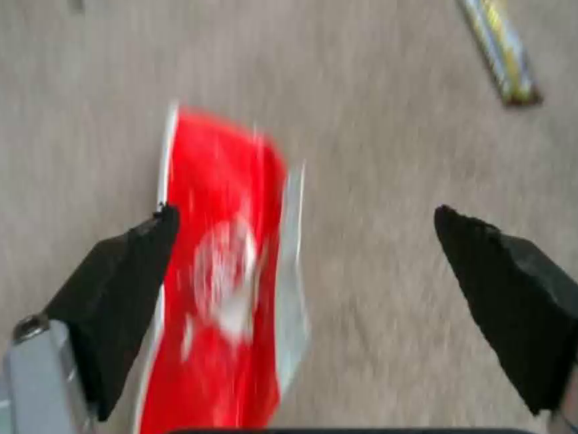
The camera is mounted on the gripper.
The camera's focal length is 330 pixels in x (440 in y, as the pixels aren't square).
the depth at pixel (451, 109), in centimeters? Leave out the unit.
36.5
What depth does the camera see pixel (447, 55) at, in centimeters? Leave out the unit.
38.8
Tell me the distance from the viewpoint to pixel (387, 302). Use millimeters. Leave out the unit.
274
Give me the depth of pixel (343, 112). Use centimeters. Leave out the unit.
31.2
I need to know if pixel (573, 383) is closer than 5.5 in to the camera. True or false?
True
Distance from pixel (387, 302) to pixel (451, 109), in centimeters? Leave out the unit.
19.8
